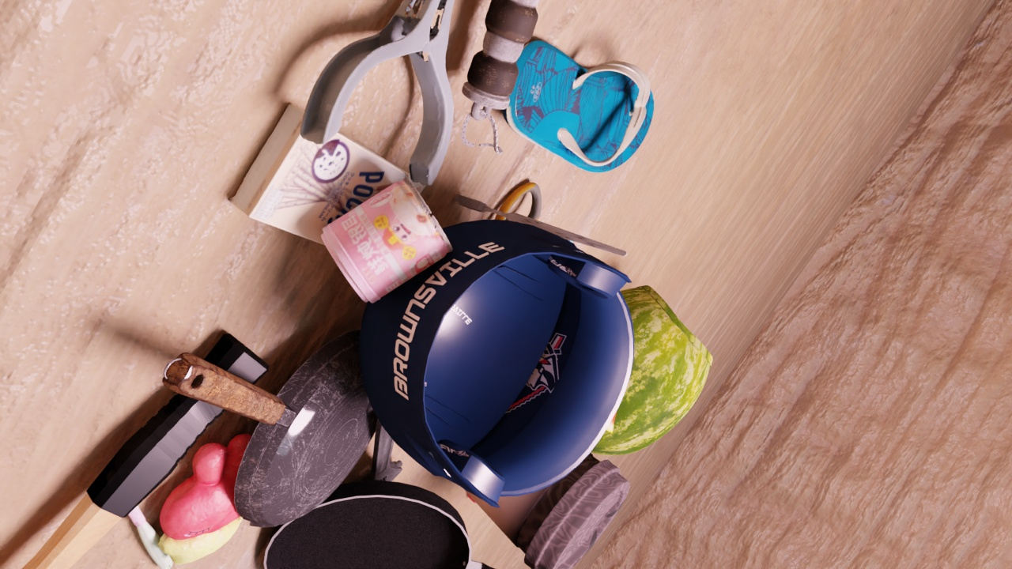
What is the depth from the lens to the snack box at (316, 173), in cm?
55.4
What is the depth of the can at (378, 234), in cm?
53.9
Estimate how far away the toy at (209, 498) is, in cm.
63.5
